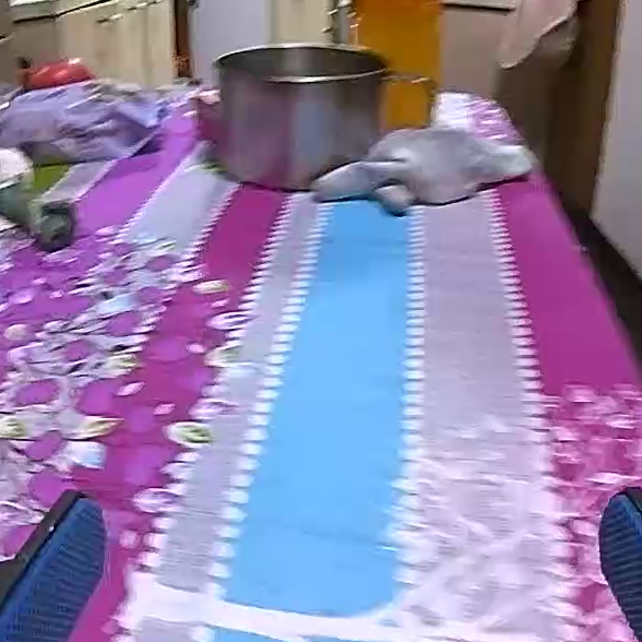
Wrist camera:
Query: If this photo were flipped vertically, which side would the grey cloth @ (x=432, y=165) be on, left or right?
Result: right
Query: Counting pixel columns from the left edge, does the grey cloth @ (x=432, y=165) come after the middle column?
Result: yes
